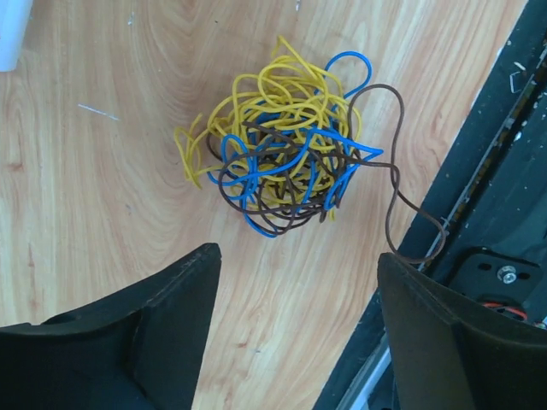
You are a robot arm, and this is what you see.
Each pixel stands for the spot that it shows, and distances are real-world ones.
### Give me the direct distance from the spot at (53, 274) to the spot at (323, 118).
It comes to 22.9 cm.

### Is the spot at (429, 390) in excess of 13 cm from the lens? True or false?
False.

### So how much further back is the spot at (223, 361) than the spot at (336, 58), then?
12.3 cm behind.

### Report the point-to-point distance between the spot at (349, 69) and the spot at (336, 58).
My estimate is 1.1 cm.

